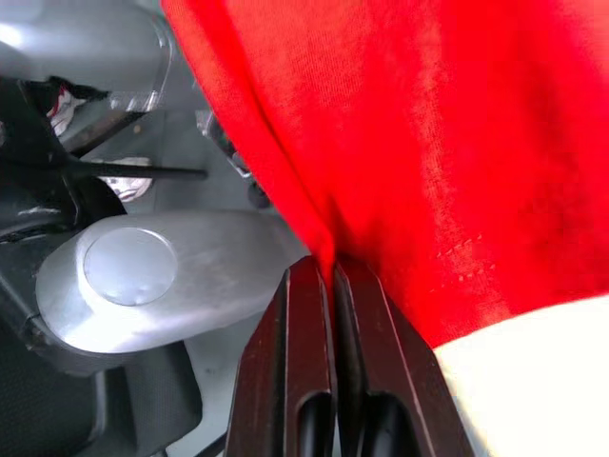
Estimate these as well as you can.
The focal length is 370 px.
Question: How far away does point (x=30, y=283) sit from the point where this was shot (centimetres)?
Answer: That's 22.3 cm.

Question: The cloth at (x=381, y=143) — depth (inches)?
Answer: It's 3.6 in away.

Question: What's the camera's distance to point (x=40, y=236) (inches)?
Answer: The depth is 9.4 in.

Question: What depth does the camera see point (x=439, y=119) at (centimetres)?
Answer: Somewhere near 8.9 cm.

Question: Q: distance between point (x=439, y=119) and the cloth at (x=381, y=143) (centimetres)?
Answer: Straight line: 1.5 cm.

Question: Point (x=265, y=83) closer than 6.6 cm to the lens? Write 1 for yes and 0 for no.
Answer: 0

